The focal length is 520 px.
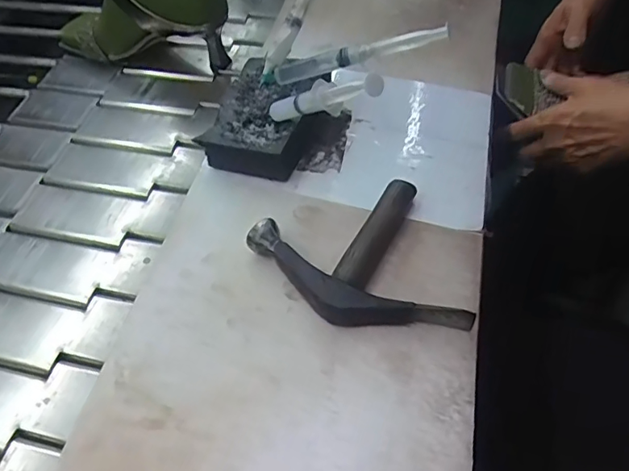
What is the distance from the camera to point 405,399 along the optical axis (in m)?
0.341

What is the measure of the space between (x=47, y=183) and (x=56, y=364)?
220 millimetres

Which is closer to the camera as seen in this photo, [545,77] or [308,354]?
[308,354]

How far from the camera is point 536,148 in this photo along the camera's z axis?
1.799 ft

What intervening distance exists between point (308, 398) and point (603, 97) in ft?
1.295

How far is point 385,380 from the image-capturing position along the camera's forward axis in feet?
1.149

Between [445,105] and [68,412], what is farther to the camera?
[445,105]

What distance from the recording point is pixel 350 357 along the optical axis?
0.360 m

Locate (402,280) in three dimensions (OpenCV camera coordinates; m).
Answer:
(0.066, 0.034, 0.393)

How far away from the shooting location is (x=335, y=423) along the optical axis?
33.5 centimetres

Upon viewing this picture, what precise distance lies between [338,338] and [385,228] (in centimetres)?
9.2

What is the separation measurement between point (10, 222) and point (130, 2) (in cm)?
28.1

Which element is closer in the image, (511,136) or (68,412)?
(68,412)

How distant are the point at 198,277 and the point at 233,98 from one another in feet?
0.568

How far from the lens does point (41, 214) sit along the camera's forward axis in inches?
20.91

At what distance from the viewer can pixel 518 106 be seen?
1.832 feet

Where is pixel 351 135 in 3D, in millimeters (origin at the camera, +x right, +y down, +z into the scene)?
(34, -93, 484)

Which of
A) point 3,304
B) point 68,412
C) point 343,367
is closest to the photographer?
point 343,367

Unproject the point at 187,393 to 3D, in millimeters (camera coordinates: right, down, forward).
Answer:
(-84, 105, 349)

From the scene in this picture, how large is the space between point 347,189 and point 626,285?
0.793 meters

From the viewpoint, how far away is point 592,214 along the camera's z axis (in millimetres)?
671

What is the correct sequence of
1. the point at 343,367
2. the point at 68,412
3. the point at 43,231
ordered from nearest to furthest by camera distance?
the point at 343,367
the point at 68,412
the point at 43,231

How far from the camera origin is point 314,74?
18.89 inches
